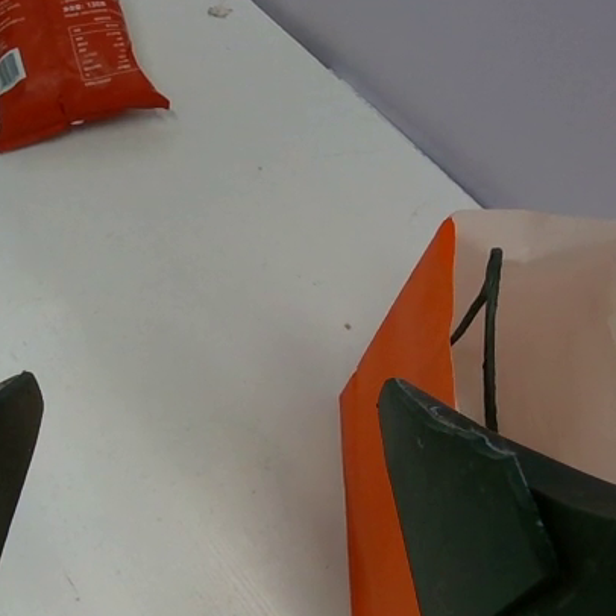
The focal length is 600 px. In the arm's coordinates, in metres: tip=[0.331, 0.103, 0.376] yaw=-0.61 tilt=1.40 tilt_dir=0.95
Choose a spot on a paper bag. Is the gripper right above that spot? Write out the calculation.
Paper bag: at (600, 393)
Where the gripper would land: (190, 574)
Gap right in the picture ≈ 0.228 m
Gap up in the picture ≈ 0.074 m
Picture right, in the arm's axes = (cos(yaw), sin(yaw)) = (cos(-0.61), sin(-0.61)) = (0.820, -0.573)
Picture up, in the arm's axes = (-sin(yaw), cos(yaw)) = (0.573, 0.820)
Move = gap right * picture right + gap up * picture up = 0.228 * (0.820, -0.573) + 0.074 * (0.573, 0.820) = (0.229, -0.070) m
New position = tip + move = (0.331, 0.103) + (0.229, -0.070) = (0.560, 0.033) m
Length of the move = sqrt(0.229^2 + (-0.070)^2) = 0.239 m
Lined up (within 0.02 m)? 0.239 >= 0.02, so no
